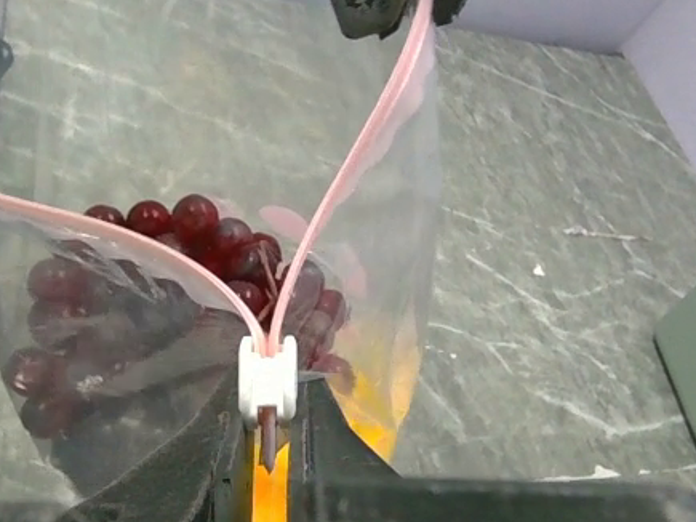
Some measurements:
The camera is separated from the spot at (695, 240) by 28 in.
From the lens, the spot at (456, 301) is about 22 in away.
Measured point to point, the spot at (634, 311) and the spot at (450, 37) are 14 in apart.
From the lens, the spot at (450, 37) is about 31 in away.
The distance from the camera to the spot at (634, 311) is 24 in.
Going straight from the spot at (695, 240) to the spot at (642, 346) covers 7 in.
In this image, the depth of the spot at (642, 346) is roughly 24 in.
